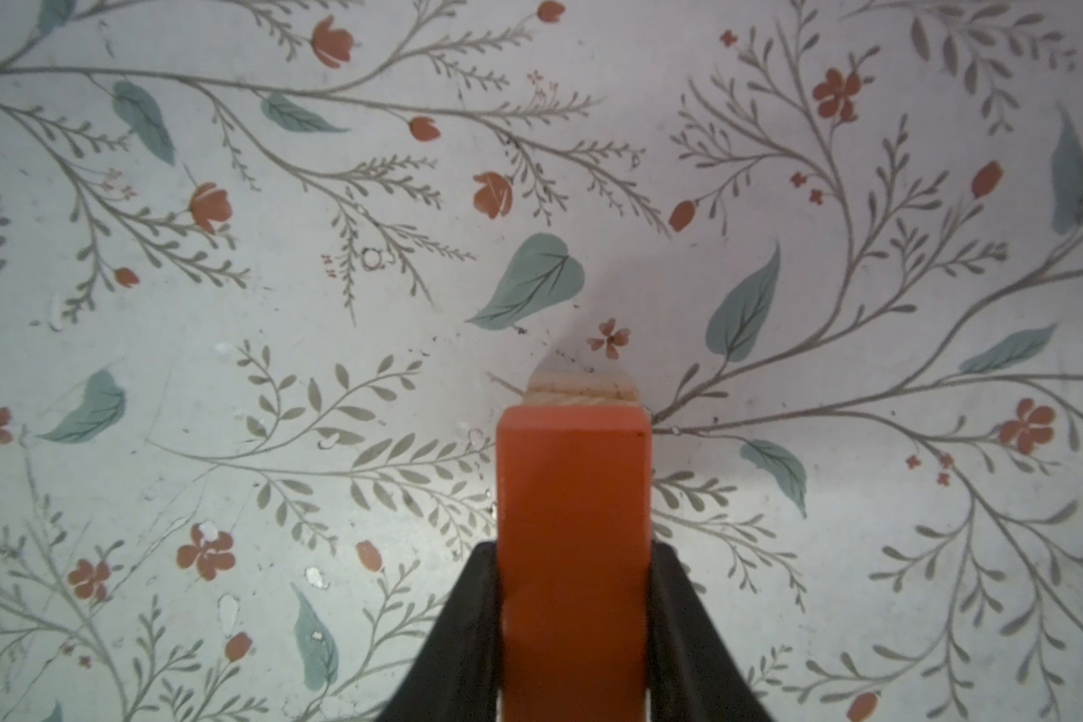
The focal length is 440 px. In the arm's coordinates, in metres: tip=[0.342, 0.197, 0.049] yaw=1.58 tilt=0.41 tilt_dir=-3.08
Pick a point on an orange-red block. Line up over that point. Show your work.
Orange-red block: at (573, 481)
Going straight down, the gripper lands at: (570, 570)
Offset right in the picture ~ 0.001 m
Offset up in the picture ~ 0.023 m
Picture right, in the arm's axes = (cos(yaw), sin(yaw)) = (cos(1.58), sin(1.58)) = (-0.009, 1.000)
Picture up, in the arm's axes = (-sin(yaw), cos(yaw)) = (-1.000, -0.009)
Move = offset right * picture right + offset up * picture up = 0.001 * (-0.009, 1.000) + 0.023 * (-1.000, -0.009) = (-0.023, 0.001) m
New position = tip + move = (0.342, 0.197) + (-0.023, 0.001) = (0.319, 0.198) m
Distance to move = sqrt((-0.023)**2 + 0.001**2) = 0.023 m
Lined up before moving (within 0.02 m)? 0.023 >= 0.02, so no
